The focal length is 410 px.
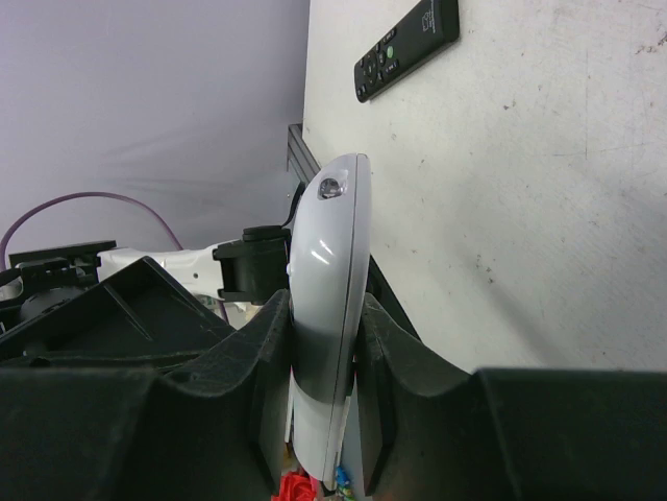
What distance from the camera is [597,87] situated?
0.182 metres

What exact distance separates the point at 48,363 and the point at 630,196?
0.254m

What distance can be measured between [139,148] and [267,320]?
637mm

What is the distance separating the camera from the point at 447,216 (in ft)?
1.006

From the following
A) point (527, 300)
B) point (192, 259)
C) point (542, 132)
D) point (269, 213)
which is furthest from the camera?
point (269, 213)

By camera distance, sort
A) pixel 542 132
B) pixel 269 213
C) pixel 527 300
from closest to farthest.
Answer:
1. pixel 542 132
2. pixel 527 300
3. pixel 269 213

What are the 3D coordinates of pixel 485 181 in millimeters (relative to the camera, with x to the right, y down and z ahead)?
(99, -43, 262)

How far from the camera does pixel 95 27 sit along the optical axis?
53.3 centimetres

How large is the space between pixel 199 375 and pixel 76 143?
0.675m

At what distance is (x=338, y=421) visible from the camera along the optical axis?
13.8cm

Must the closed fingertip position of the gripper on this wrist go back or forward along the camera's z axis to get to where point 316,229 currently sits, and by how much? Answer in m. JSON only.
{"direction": "back", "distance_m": 0.049}

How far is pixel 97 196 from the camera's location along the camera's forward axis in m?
0.673

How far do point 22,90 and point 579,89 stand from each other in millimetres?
660

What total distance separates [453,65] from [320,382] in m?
0.240

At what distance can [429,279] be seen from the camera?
34.3 centimetres

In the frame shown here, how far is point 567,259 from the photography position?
8.27 inches

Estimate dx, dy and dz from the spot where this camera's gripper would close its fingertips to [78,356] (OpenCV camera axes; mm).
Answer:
(-101, 25, 17)

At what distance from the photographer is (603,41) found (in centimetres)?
17.7

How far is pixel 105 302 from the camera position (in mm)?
194

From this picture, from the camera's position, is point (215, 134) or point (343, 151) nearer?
point (343, 151)

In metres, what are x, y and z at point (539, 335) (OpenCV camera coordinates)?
(0.120, 0.050, 0.235)

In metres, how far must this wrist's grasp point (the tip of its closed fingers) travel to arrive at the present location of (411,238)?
0.231

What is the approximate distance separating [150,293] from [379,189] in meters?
0.263

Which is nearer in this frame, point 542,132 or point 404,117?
point 542,132

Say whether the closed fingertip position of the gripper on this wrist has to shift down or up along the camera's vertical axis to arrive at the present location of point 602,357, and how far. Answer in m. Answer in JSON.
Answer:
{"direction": "down", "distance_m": 0.034}

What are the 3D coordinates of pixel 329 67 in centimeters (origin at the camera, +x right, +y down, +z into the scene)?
(-0.2, -22.3, 50.1)

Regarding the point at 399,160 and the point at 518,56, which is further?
the point at 399,160
